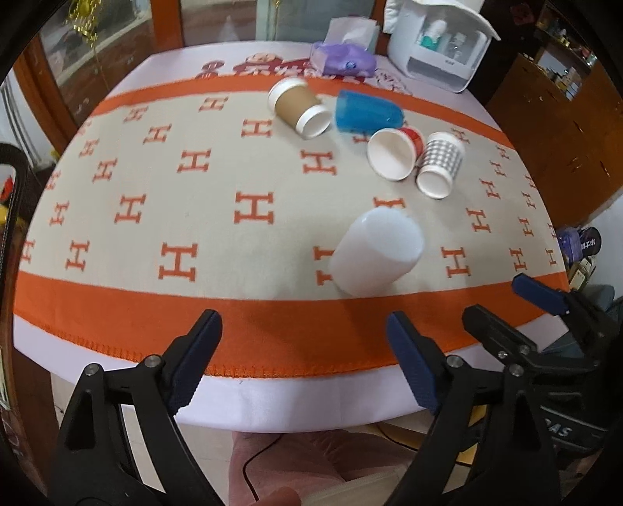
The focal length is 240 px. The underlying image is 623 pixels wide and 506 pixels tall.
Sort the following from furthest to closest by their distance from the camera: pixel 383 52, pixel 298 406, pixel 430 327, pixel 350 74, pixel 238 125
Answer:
pixel 383 52, pixel 350 74, pixel 238 125, pixel 430 327, pixel 298 406

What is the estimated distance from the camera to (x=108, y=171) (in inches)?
11.30

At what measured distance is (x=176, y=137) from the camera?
326 millimetres

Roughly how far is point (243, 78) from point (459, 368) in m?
0.58

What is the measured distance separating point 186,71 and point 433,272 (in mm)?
692

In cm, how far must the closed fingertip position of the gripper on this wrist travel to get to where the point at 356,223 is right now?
9.3

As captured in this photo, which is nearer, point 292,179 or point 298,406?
point 298,406

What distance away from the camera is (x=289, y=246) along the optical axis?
27.3 centimetres

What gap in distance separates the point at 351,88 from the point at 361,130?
0.587ft

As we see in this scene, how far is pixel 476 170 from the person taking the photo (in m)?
0.40

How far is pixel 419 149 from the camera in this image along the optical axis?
1.002 ft

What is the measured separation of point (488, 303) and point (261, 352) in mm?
323

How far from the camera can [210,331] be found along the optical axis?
0.10 metres

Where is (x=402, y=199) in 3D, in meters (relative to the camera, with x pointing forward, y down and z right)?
(0.325, -0.068, 0.141)

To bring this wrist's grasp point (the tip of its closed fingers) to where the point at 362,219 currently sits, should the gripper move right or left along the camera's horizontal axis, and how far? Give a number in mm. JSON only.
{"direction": "right", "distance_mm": 46}

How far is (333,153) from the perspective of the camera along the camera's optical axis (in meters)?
0.34

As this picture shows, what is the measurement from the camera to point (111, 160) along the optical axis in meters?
0.30

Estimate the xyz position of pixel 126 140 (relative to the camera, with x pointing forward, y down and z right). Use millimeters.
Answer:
(317, -194, -329)

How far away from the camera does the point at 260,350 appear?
222 millimetres

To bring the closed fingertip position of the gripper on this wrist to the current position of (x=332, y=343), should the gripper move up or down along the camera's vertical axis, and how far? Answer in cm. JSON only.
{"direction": "down", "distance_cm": 6.6}

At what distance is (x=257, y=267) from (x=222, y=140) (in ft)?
0.70

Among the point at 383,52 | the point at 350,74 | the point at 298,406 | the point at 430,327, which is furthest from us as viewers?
the point at 383,52

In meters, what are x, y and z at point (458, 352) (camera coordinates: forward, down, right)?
(0.241, 0.138, 0.197)

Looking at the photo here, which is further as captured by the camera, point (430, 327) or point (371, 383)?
point (430, 327)

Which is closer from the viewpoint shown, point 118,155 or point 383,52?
point 118,155

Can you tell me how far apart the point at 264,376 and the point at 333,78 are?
23.42 inches

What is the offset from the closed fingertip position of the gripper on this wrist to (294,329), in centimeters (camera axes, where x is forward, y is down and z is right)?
(10.6, 5.1, -1.2)
